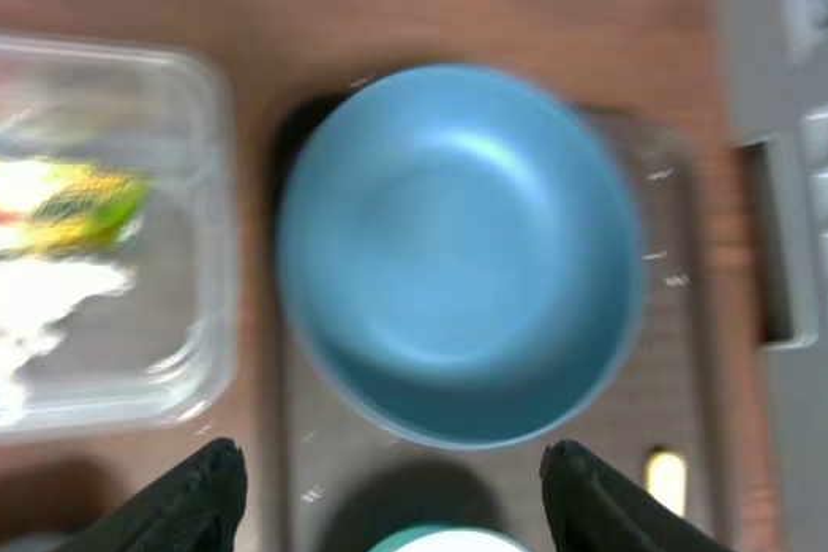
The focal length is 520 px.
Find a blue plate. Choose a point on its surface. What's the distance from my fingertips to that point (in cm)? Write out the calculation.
Where the fingertips would meet: at (387, 467), depth ~ 9.5 cm
Blue plate: at (460, 268), depth ~ 31.7 cm
Forward = object depth - fingertip depth = 31.7 - 9.5 = 22.2 cm
Right of the fingertips ~ 4.3 cm
Down from the fingertips ~ -4.4 cm
Distance = sqrt(forward**2 + right**2 + down**2) = sqrt(22.2**2 + 4.3**2 + (-4.4)**2) = 23.0 cm
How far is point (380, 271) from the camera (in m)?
0.303
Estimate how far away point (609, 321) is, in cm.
29.3
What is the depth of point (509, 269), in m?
0.326
